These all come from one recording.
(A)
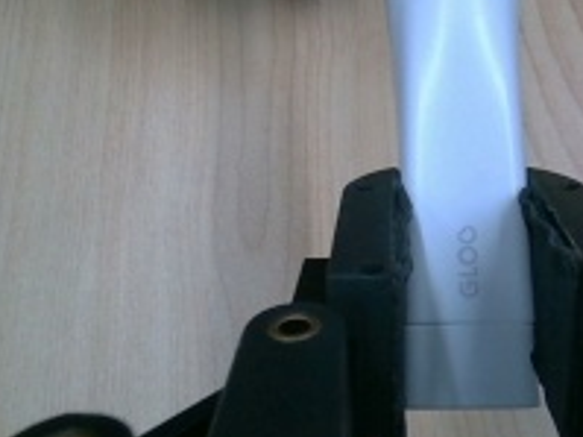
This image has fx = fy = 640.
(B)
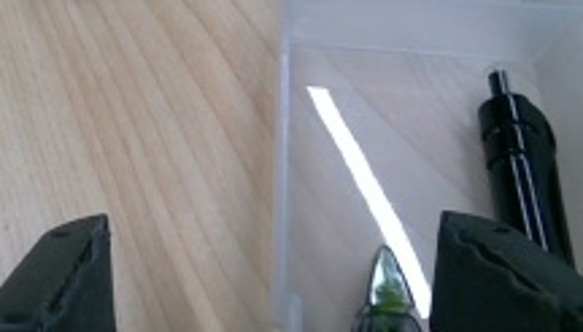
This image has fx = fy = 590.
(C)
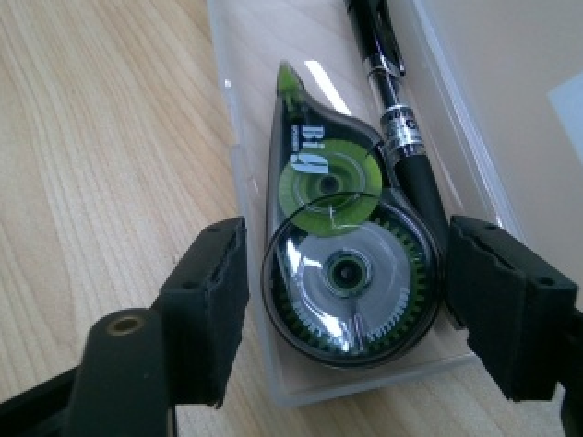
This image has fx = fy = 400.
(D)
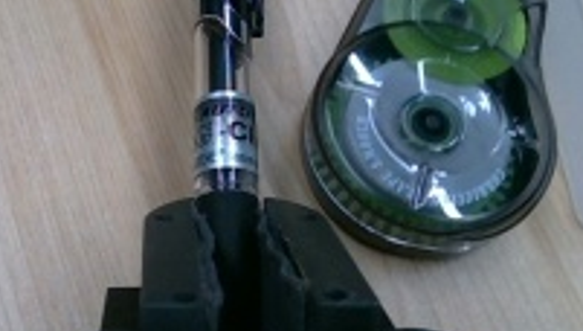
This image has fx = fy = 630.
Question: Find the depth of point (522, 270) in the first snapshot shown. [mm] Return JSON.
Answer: {"answer_mm": 79}

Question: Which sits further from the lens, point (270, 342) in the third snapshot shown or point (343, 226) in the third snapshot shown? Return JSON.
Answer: {"answer": "point (270, 342) in the third snapshot shown"}

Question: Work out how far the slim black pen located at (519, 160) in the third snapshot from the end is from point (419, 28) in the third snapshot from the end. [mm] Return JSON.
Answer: {"answer_mm": 48}

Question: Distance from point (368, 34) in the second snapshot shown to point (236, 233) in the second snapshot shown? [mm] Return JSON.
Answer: {"answer_mm": 67}

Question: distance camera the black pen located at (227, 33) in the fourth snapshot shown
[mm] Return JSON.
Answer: {"answer_mm": 104}

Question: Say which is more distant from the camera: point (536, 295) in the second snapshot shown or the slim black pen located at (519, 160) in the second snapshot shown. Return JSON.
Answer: {"answer": "slim black pen located at (519, 160) in the second snapshot shown"}

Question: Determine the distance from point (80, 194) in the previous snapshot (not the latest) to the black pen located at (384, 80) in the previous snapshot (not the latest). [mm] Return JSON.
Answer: {"answer_mm": 112}

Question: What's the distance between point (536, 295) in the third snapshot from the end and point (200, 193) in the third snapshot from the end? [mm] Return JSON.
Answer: {"answer_mm": 78}

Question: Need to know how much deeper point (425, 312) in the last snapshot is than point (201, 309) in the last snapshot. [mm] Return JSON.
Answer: {"answer_mm": 62}

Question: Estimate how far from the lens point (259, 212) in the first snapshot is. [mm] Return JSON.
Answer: {"answer_mm": 192}

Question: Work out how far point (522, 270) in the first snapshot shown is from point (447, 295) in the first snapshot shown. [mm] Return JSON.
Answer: {"answer_mm": 10}

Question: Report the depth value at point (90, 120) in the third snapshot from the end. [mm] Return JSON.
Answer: {"answer_mm": 138}

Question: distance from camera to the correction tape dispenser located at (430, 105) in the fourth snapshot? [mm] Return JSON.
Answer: {"answer_mm": 134}

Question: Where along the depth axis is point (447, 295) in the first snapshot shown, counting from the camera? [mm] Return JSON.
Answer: {"answer_mm": 81}

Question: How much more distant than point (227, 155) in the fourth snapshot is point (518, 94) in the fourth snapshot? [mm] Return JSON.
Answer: {"answer_mm": 45}

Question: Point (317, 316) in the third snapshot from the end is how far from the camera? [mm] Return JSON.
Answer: {"answer_mm": 123}

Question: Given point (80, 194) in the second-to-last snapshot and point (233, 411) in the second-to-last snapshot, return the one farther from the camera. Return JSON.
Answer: {"answer": "point (80, 194) in the second-to-last snapshot"}

